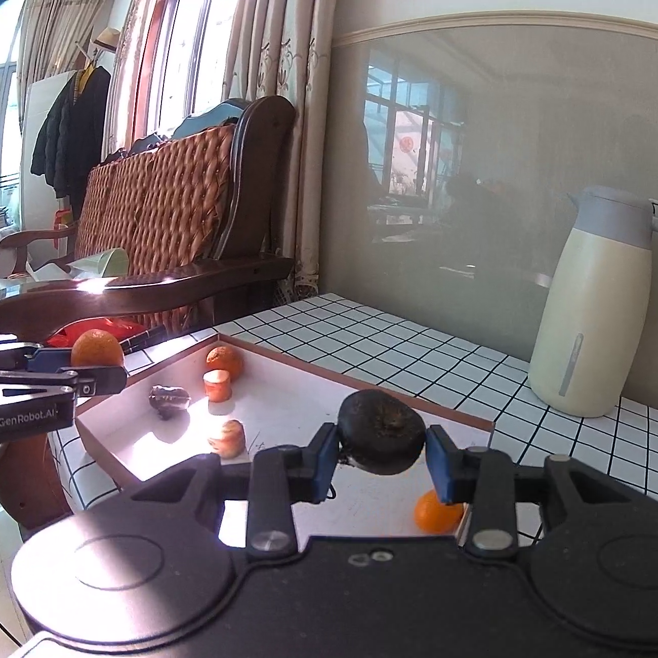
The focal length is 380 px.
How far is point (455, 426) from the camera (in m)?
0.335
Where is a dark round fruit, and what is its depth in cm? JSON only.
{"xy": [382, 435], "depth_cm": 12.9}
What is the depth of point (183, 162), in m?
0.724
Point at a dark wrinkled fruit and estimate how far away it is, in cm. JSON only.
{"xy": [168, 401], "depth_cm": 32.6}
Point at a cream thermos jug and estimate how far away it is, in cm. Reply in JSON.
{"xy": [593, 318], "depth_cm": 37.5}
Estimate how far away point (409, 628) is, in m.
0.039
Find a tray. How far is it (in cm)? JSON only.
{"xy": [284, 396], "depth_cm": 39.8}
